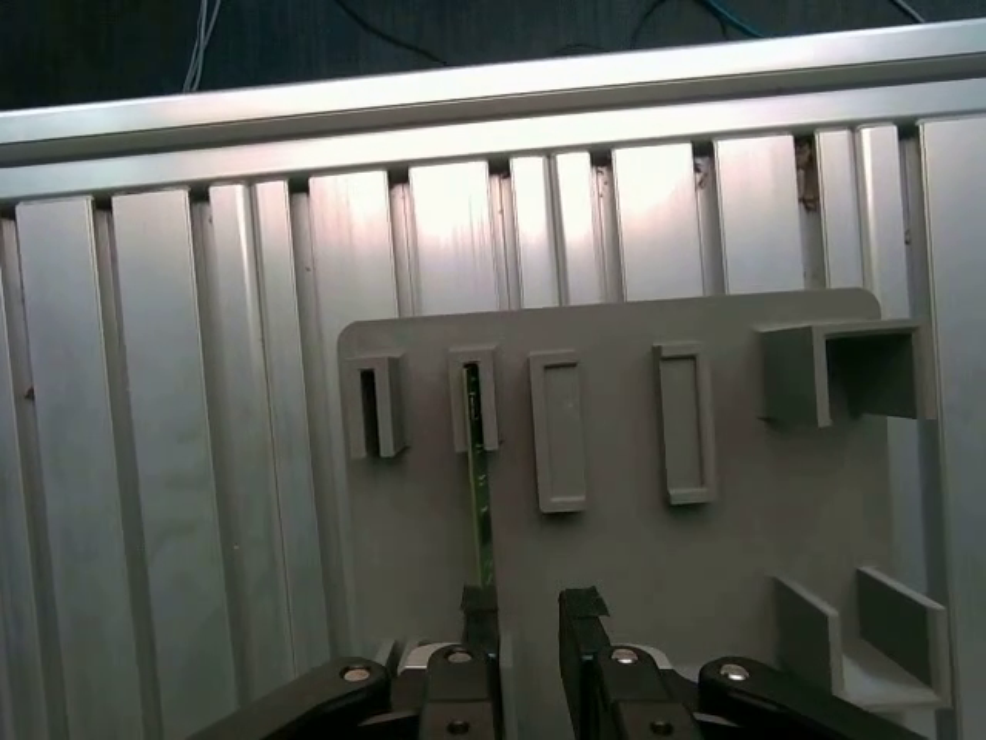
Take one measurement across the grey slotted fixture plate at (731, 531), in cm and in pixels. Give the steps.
Actual size ≈ 20.5 cm
Edges: (355, 536), (890, 499)
Size in pixels = √((890 - 355)² + (536 - 499)²) = 536 px
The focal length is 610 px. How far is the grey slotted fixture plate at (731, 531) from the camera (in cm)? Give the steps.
Depth = focal length · actual size / size in pixels = 610 · 20.5 / 536 = 23.3 cm
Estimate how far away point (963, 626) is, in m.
0.237
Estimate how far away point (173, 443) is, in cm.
24.3
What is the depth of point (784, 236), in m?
0.235
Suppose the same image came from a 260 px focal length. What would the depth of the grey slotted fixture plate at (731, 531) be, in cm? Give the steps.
Depth = focal length · actual size / size in pixels = 260 · 20.5 / 536 = 9.9 cm
